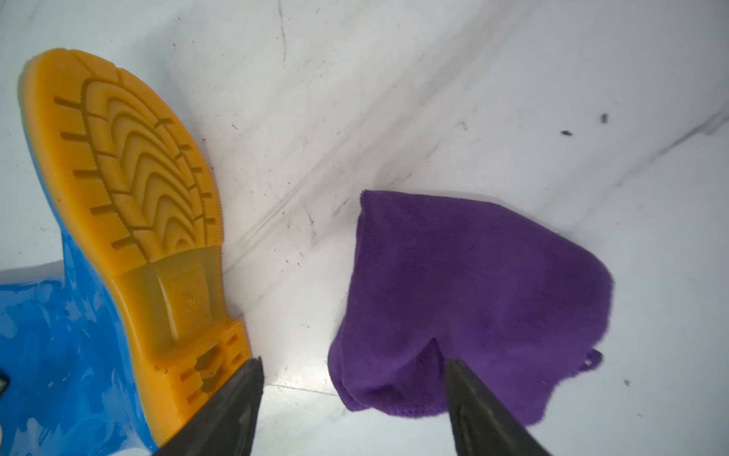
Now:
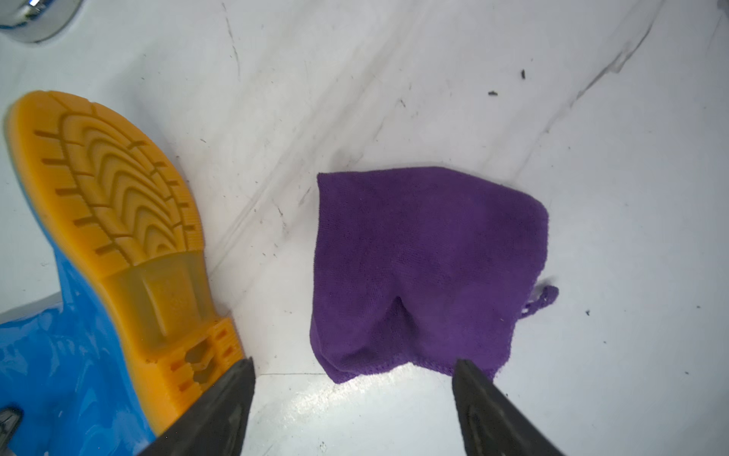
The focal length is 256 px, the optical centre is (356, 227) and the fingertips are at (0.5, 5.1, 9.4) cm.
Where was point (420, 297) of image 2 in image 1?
[466, 352]
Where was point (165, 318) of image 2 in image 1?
[177, 321]
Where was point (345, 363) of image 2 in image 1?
[367, 398]
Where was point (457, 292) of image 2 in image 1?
[507, 352]
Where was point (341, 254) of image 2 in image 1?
[380, 284]
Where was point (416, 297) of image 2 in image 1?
[462, 351]
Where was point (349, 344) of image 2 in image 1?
[375, 381]
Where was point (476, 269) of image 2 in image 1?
[530, 330]
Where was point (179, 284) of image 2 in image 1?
[194, 283]
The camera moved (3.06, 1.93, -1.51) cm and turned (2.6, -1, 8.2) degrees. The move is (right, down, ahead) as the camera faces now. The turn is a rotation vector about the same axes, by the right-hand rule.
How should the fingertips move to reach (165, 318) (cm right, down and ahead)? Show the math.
In image 1: (177, 321)
Lens distortion: small
Without the rotation = (177, 321) rotated by (-2.6, 1, -8.2) degrees = (196, 358)
Parallax in y = 358 - 318 = 40 px
Pixels from centre = 358 - 227 = 131 px
Depth = (focal length × move down - pixels from centre × move ahead) / parallax = (256 × 1.93 - 131 × (-1.51)) / 40 = (494.08 - (-197.81)) / 40 = 691.89 / 40 = 17.3 cm
Right of the camera ≈ -13.0 cm
Down from the camera ≈ 5.8 cm
Offset = (right, down, depth) - fingertips = (-13.0, 5.8, 17.3) - (0.5, 5.1, 9.4) = (-13.5, 0.7, 7.9) cm
Between the fingers? no
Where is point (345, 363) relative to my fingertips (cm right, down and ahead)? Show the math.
In image 1: (367, 398)
Lens distortion: small
Without the rotation = (367, 398) rotated by (-2.6, 1, -8.2) degrees = (398, 412)
Parallax in x = 398 - 345 = 53 px
Pixels from centre = 398 - 356 = 42 px
Depth = (focal length × move right - pixels from centre × move ahead) / parallax = (256 × 3.06 - 42 × (-1.51)) / 53 = (783.36 - (-63.42)) / 53 = 846.78 / 53 = 16.0 cm
Right of the camera ≈ -0.7 cm
Down from the camera ≈ 8.0 cm
Offset = (right, down, depth) - fingertips = (-0.7, 8.0, 16.0) - (0.5, 5.1, 9.4) = (-1.2, 2.9, 6.6) cm
Between the fingers? no
